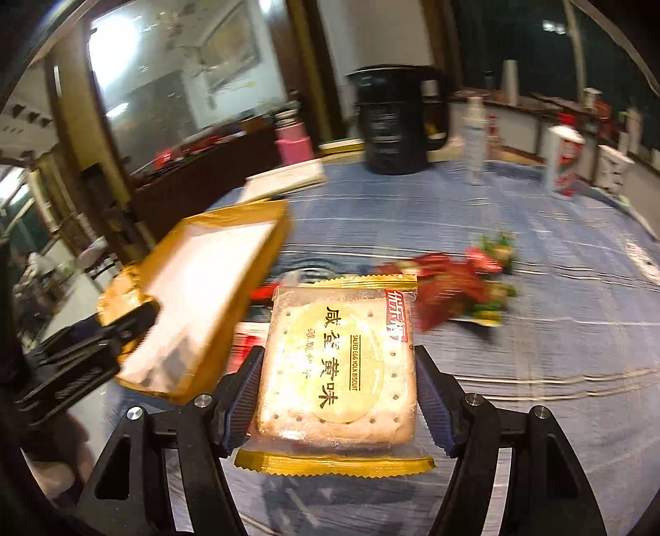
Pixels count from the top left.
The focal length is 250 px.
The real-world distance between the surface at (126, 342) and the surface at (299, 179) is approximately 19.1 in.
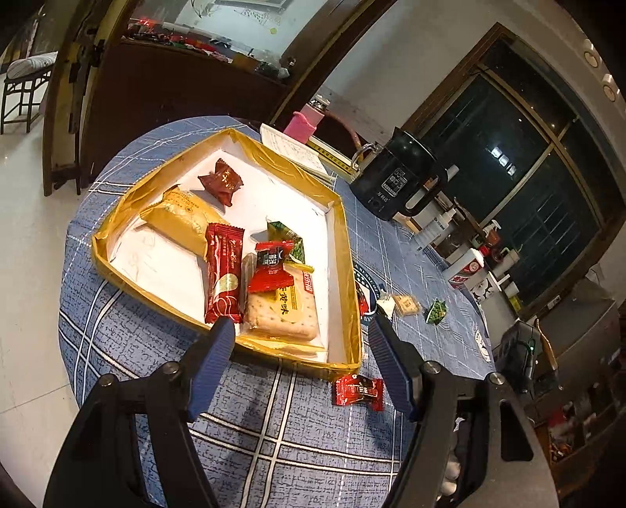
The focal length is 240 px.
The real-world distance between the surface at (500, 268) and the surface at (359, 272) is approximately 66.8 in.
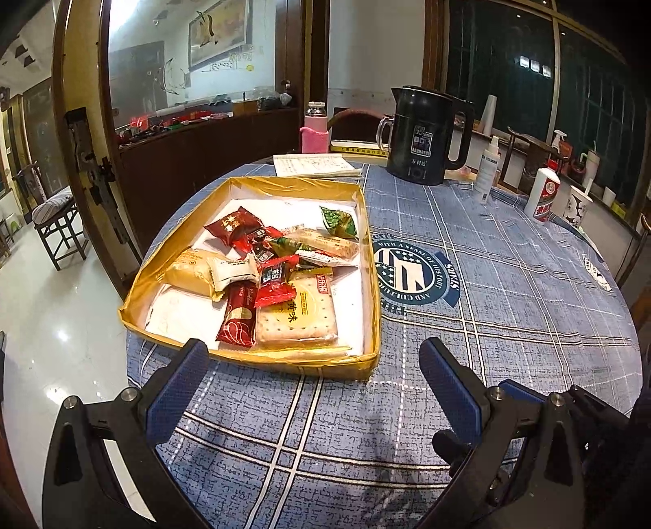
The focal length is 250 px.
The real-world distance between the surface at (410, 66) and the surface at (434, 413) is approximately 76.8 in.
